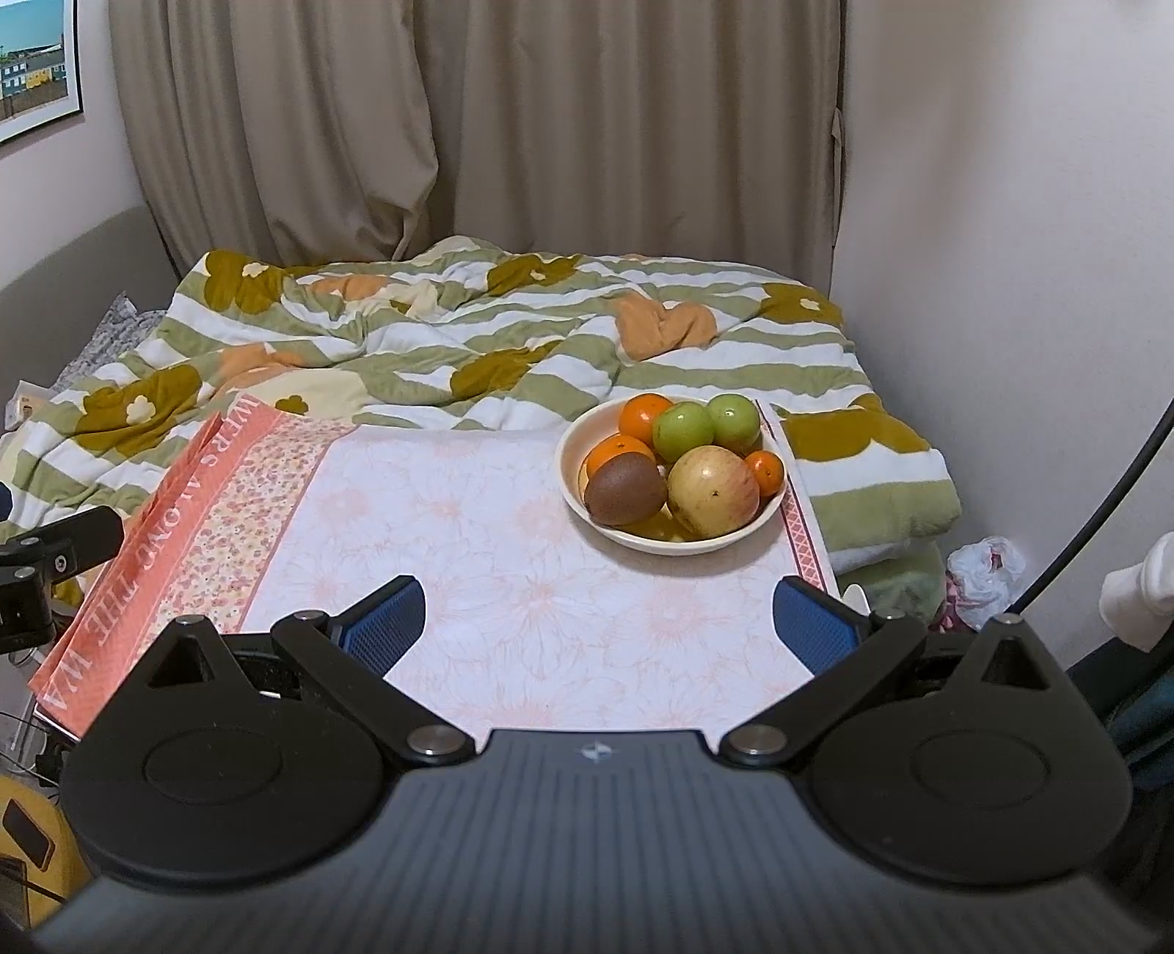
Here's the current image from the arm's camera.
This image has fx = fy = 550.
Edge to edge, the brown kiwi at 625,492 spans 60 millimetres.
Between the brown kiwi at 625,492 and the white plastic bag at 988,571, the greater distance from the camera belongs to the white plastic bag.
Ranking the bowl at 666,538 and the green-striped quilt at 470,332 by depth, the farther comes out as the green-striped quilt.
